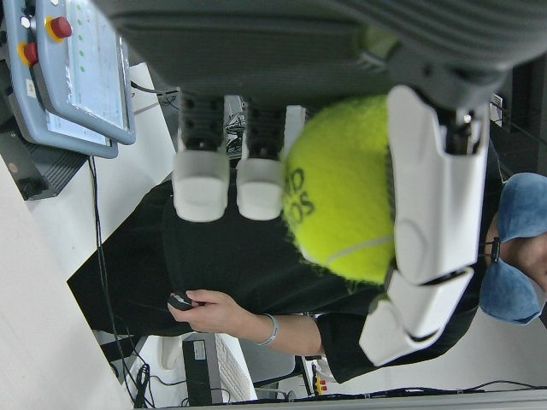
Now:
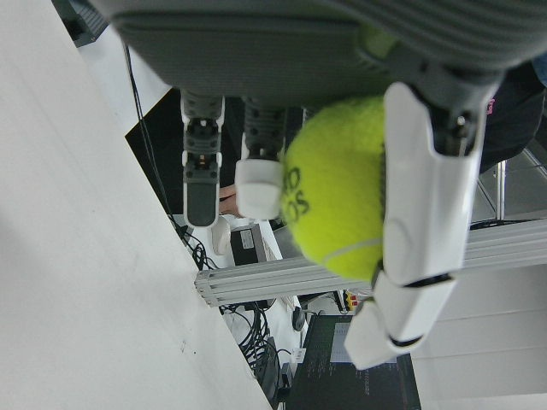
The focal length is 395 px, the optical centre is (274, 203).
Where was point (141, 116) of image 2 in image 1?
[100, 243]
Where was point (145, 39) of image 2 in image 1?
on the gripper
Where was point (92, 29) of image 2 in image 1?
[56, 185]
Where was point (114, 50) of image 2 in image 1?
[80, 186]
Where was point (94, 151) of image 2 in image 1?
[34, 314]
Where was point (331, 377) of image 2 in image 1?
out of view
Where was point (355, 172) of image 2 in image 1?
moved
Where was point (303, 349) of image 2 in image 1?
out of view
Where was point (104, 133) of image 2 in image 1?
[48, 292]
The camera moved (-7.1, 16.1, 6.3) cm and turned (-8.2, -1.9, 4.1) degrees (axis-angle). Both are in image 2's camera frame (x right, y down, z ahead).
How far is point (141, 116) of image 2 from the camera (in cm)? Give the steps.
Match in image 1: (100, 243)
Lens distortion: small
With the camera's turn undone = (100, 243) rotated by (8.2, 1.9, -4.1) degrees = (118, 198)
Shift in y = 198 - 116 = 82 px
Pixels from centre = 198 - 203 = -5 px
Depth = (focal length × move down - pixels from centre × move ahead) / shift = (395 × 16.1 - (-5) × 6.3) / 82 = (6359.5 - (-31.5)) / 82 = 6391 / 82 = 77.9 cm
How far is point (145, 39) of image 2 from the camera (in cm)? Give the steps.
Match in image 1: it moves with the camera, so can't triangulate
Estimated depth ≈ 7.9 cm
